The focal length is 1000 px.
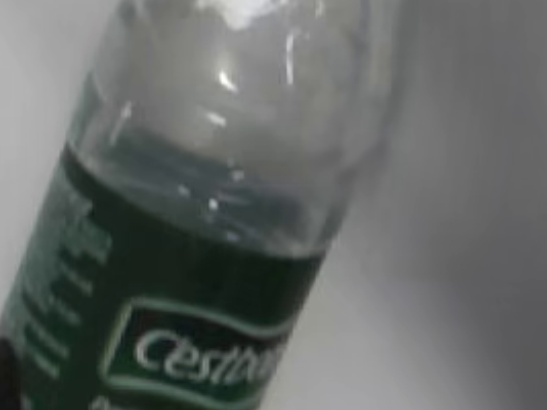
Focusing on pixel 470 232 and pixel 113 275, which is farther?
pixel 470 232

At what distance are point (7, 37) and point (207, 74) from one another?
0.071m

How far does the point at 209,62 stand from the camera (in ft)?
0.601

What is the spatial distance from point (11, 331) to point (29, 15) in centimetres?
7.3

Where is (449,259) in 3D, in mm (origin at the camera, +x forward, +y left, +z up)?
(243, -42, -13)

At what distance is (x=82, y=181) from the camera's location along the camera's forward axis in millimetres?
190

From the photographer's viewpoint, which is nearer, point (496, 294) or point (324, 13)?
point (324, 13)

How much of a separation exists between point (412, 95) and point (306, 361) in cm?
7.2

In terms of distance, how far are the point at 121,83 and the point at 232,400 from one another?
0.066 m

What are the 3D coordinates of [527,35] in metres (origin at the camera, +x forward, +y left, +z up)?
(0.227, -0.057, 0.038)

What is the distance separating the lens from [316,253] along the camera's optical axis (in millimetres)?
205

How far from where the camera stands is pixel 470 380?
253mm

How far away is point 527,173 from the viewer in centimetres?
23.6

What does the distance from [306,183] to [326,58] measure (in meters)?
0.025

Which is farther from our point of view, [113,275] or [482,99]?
[482,99]

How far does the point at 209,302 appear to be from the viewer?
189 millimetres

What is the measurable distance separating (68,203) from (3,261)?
2.50 inches

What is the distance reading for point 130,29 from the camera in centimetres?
19.1

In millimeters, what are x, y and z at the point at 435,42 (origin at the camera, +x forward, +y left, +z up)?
(228, -37, 37)

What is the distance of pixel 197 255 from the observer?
18.6 centimetres

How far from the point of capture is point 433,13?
226mm
